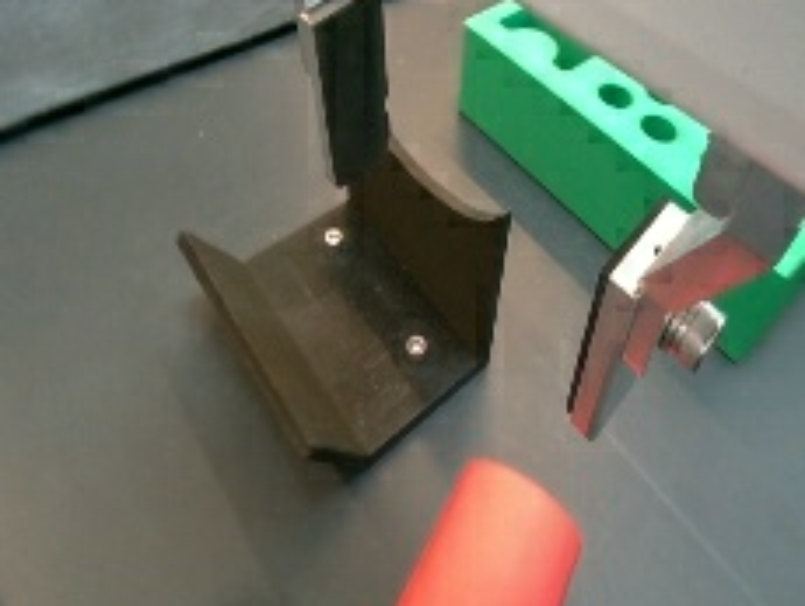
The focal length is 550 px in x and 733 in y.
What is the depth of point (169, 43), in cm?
39.0
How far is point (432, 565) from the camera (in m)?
0.20
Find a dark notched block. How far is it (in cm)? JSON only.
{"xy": [323, 317], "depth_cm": 28.5}
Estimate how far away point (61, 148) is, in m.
0.35
